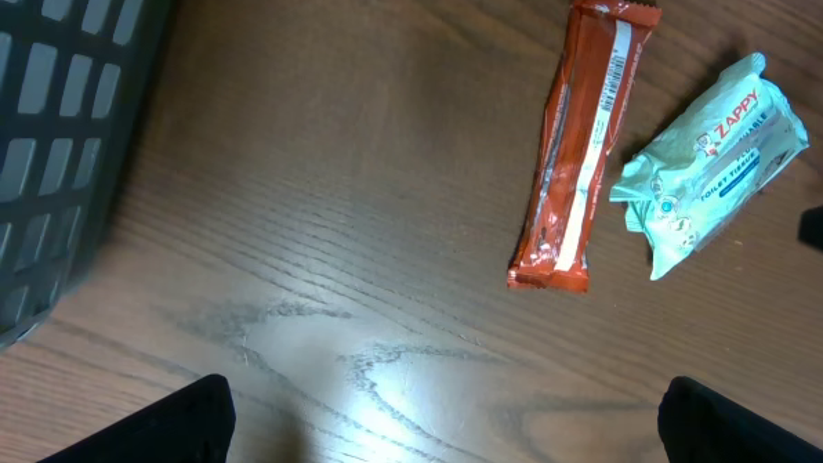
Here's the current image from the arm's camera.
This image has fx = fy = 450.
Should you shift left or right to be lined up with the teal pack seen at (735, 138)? right
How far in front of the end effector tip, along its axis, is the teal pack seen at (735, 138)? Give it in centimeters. 17.4 cm
